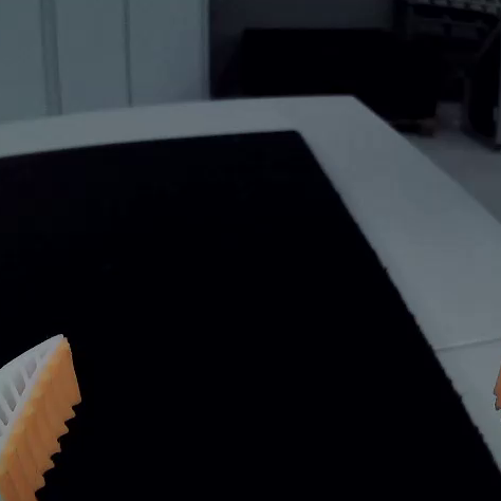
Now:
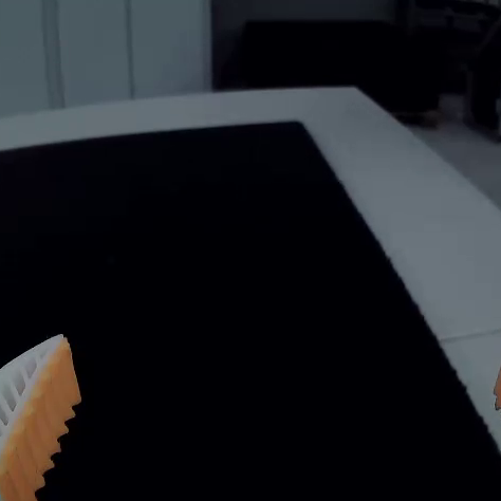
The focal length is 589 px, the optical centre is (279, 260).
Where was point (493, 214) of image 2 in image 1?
[489, 223]
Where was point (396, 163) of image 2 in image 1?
[393, 172]
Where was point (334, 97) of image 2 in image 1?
[331, 106]
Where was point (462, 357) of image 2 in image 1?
[457, 367]
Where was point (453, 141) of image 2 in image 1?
[451, 149]
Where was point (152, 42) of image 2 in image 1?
[150, 49]
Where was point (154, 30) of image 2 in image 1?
[153, 36]
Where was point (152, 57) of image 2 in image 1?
[150, 64]
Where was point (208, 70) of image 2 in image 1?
[206, 77]
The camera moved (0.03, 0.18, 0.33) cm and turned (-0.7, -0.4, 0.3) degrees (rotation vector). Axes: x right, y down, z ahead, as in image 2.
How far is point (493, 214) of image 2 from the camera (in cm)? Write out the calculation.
In image 1: (489, 223)
Lens distortion: too large to triangulate
Depth ~ 63.5 cm
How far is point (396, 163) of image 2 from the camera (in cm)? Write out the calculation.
In image 1: (393, 172)
Lens distortion: small
Without the rotation = (393, 172) rotated by (0.7, 0.4, -0.3) degrees = (397, 164)
Disparity in x = 397 - 396 = 1 px, too small to triangulate
Depth ~ 76.3 cm
